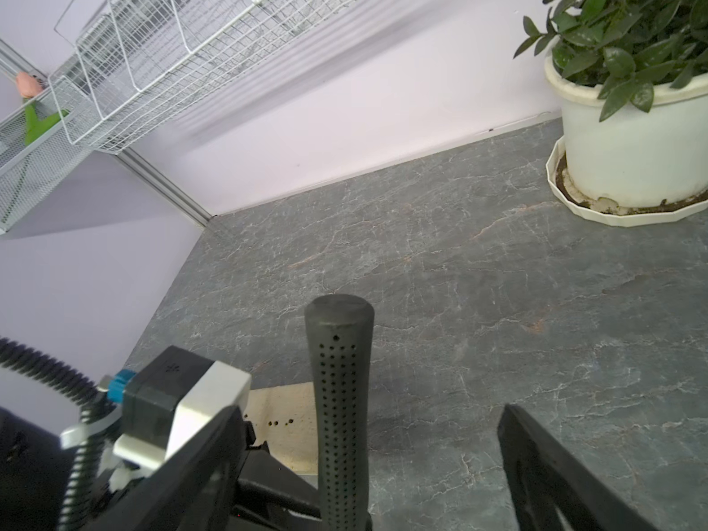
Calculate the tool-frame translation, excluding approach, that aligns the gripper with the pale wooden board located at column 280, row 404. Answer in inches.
left by 4.1 and down by 8.5
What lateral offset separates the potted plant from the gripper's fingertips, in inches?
right by 7.8
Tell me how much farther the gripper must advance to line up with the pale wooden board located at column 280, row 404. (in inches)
7.0
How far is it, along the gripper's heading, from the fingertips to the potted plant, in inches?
7.0
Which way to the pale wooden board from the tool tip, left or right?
left
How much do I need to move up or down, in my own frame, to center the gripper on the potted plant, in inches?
up by 4.1
